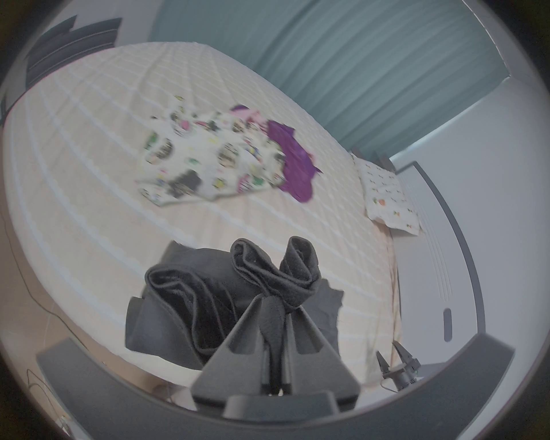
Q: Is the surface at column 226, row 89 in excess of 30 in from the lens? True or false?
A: False.
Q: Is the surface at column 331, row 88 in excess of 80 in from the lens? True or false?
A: False.
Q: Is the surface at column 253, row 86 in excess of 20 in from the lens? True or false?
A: True.
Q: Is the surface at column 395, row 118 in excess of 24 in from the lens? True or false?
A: True.
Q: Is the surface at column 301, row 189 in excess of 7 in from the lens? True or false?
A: True.
